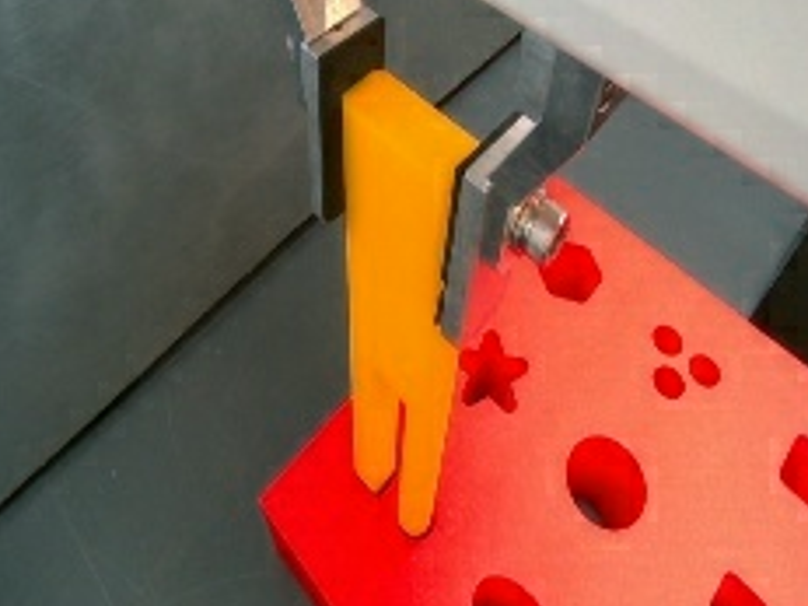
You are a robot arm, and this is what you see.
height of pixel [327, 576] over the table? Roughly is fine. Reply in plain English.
Relative to the table, the height of pixel [327, 576] is 47 millimetres.

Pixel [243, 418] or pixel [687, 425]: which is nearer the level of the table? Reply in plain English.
The one that's lower is pixel [243, 418].

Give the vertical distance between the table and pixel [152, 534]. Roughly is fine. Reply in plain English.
Measured up from the table, pixel [152, 534] is at 0 millimetres.

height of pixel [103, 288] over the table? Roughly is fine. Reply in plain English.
Relative to the table, the height of pixel [103, 288] is 38 millimetres.

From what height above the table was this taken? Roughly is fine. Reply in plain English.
The camera is 276 millimetres above the table.

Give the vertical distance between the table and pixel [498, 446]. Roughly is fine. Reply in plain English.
Pixel [498, 446] is 48 millimetres above the table.

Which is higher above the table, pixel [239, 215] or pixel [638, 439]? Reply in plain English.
Of pixel [239, 215] and pixel [638, 439], pixel [638, 439] is higher.

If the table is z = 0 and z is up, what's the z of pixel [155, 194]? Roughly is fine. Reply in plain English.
Relative to the table, the height of pixel [155, 194] is 51 millimetres.

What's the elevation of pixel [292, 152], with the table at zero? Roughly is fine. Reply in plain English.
Relative to the table, the height of pixel [292, 152] is 31 millimetres.

